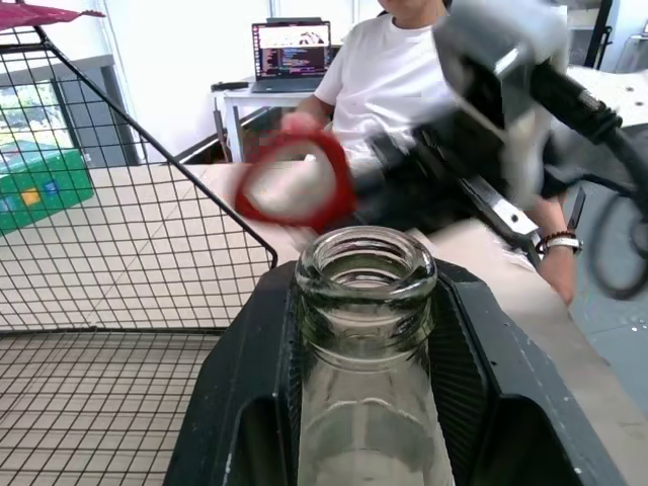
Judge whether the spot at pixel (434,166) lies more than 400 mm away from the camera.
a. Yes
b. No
b
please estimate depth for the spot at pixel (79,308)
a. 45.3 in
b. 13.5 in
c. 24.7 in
b
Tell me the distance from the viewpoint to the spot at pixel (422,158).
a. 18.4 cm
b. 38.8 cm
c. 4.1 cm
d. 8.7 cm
a
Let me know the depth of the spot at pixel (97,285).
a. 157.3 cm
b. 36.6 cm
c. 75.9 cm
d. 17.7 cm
b
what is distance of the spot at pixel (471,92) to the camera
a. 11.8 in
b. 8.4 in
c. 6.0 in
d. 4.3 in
c
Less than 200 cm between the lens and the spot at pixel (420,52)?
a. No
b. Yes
b
